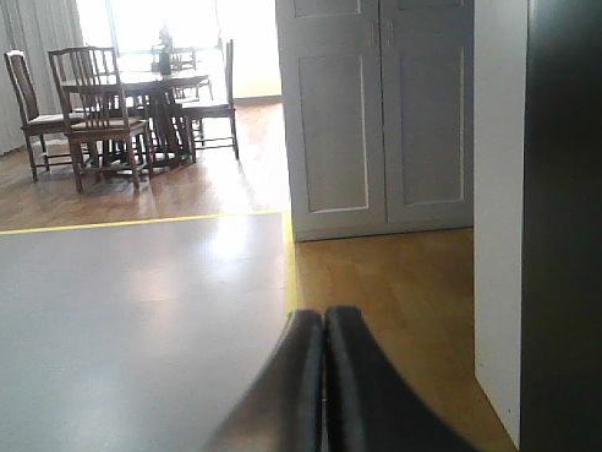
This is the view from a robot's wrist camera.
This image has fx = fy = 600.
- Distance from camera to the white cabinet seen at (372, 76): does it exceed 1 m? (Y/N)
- Y
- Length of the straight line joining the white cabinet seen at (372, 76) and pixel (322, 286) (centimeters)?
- around 97.0 cm
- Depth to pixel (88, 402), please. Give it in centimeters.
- around 184.8 cm
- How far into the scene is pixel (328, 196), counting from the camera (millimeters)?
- around 2864 mm
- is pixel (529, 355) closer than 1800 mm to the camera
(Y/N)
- Y
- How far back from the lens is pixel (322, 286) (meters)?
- around 2.434 m
